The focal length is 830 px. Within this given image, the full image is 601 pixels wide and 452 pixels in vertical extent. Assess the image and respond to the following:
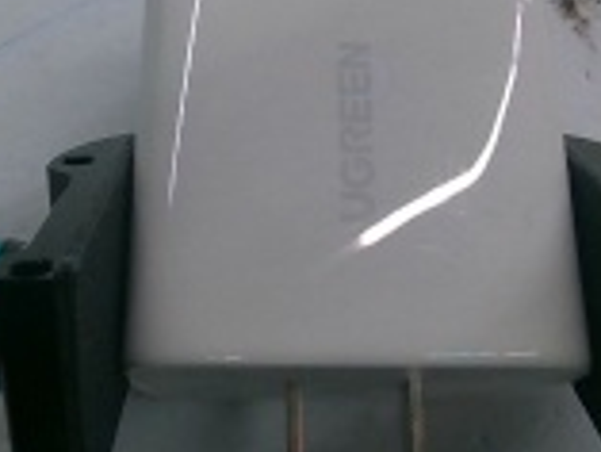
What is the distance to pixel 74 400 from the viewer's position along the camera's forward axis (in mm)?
67

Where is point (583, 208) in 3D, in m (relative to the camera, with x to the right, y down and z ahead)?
(0.027, -0.002, 0.081)

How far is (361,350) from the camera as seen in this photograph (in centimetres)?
7.4

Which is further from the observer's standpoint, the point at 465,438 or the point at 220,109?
the point at 465,438

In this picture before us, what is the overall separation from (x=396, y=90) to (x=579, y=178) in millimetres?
20

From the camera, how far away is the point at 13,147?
11.4cm

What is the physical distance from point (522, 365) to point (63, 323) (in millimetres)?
40

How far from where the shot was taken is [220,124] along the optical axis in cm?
7.9

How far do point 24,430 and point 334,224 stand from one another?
1.26 inches

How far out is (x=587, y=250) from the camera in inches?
3.15

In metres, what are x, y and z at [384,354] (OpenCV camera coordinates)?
(0.007, 0.011, 0.074)

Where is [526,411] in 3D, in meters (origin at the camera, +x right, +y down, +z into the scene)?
(0.028, 0.023, 0.107)

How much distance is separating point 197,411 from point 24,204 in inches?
1.44

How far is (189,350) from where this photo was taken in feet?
0.241

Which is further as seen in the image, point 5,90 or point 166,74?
point 5,90

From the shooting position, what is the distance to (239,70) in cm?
8.1

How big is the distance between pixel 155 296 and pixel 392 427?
0.144 feet

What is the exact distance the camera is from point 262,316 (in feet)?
0.242

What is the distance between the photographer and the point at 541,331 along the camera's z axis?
75 mm

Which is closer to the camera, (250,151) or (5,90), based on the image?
(250,151)
